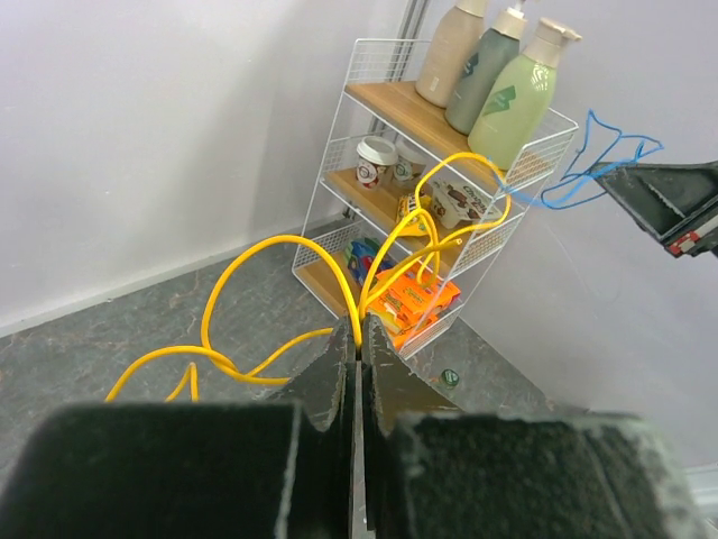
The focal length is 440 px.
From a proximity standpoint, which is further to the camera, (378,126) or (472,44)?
(378,126)

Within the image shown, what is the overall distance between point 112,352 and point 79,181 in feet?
0.884

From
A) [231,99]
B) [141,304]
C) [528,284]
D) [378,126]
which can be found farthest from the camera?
[378,126]

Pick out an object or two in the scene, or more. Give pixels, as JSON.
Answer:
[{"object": "yellow cable", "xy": [278, 237]}]

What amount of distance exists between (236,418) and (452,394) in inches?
33.42

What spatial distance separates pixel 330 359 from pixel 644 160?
2.456ft

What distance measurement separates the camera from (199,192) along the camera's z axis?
802 mm

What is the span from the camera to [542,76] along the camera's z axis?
540 millimetres

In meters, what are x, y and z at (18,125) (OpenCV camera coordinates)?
(-0.429, -0.179, 0.538)

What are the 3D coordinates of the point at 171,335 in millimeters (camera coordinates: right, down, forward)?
(-336, 111, 753)

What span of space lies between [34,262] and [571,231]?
89.1cm

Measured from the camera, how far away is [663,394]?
2.592 feet

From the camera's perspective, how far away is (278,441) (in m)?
0.032

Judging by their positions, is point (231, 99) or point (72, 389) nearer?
point (72, 389)

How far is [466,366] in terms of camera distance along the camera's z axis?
0.894 metres

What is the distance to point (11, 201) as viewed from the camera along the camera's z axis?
23.16 inches

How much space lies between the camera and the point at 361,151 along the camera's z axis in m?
0.747

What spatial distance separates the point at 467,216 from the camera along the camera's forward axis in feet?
2.423
